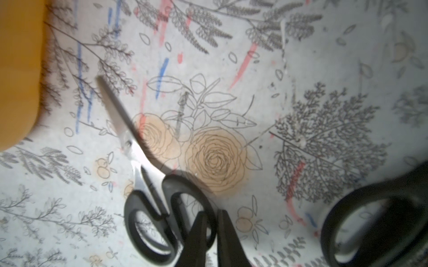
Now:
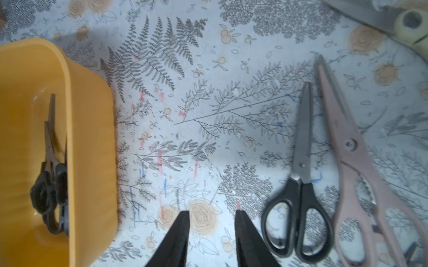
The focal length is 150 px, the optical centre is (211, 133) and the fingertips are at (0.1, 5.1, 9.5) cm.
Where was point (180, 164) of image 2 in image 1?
[213, 35]
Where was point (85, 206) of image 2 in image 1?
out of view
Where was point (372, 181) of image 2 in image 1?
out of view
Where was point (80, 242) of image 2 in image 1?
out of view
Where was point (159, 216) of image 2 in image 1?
[132, 130]
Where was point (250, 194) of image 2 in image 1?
[333, 159]
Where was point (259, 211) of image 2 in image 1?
[331, 193]
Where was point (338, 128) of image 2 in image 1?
out of view
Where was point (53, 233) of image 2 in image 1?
out of view
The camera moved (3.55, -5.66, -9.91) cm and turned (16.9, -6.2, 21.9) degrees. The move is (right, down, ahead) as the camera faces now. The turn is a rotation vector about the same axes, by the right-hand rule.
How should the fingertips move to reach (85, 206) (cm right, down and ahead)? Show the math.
Same point in image 1: out of view, so can't triangulate
Estimated depth ≈ 14.4 cm
Right of the camera ≈ -12.2 cm
Down from the camera ≈ 6.6 cm
Offset = (right, down, depth) - fingertips = (-12.2, 6.6, 14.4) - (0.1, 5.1, 9.5) = (-12.3, 1.5, 4.9) cm
Between the fingers? no
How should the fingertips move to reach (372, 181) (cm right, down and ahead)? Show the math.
Same point in image 1: out of view, so can't triangulate
Estimated depth ≈ 14.3 cm
Right of the camera ≈ 15.4 cm
Down from the camera ≈ 4.3 cm
Offset = (right, down, depth) - fingertips = (15.4, 4.3, 14.3) - (0.1, 5.1, 9.5) = (15.3, -0.8, 4.8) cm
Between the fingers? no
